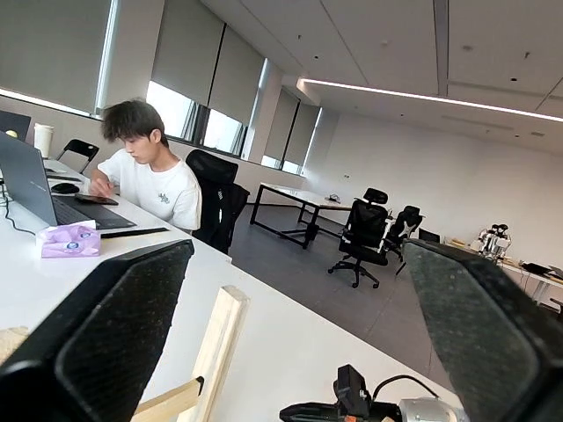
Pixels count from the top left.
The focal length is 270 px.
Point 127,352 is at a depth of 6.3 centimeters.
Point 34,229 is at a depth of 72.7 centimeters.
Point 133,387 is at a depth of 6.5 centimeters.
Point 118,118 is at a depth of 102.0 centimeters.
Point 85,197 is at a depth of 100.6 centimeters.
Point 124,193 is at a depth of 122.0 centimeters.
